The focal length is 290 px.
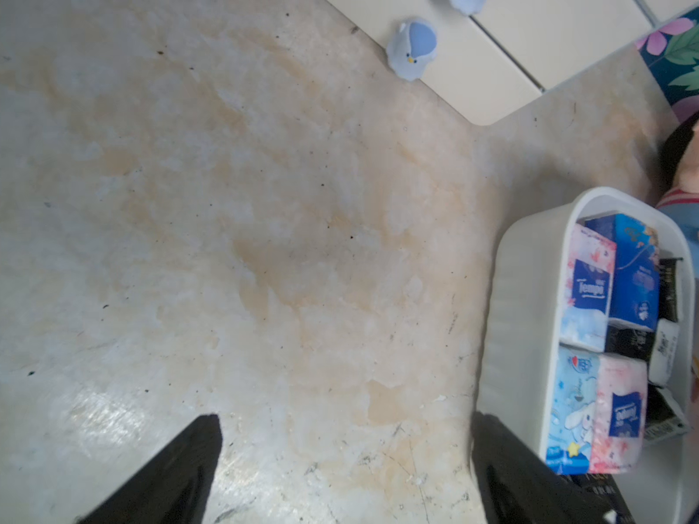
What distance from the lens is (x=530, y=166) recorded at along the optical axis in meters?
0.265

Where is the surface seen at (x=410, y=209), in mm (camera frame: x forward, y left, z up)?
(217, -45, 36)

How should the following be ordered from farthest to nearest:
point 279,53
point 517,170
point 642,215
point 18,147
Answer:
point 517,170 > point 642,215 > point 279,53 > point 18,147

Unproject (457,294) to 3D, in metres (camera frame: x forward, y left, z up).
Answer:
(0.230, -0.085, -0.024)

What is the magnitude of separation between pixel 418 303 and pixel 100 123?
0.214 meters

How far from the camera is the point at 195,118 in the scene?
0.169m

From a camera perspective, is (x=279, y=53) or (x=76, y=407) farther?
(x=279, y=53)

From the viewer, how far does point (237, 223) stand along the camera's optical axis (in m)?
0.175

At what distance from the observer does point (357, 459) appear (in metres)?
0.196

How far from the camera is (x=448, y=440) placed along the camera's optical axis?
0.222m

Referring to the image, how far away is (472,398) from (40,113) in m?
0.314

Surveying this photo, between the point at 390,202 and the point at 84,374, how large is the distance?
19.7 cm

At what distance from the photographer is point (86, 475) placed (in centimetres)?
14.6

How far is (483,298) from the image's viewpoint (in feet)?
0.787

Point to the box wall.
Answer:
(522, 318)

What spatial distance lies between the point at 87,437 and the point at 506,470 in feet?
0.618

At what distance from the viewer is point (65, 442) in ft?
0.471

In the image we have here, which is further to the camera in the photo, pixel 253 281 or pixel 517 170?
pixel 517 170
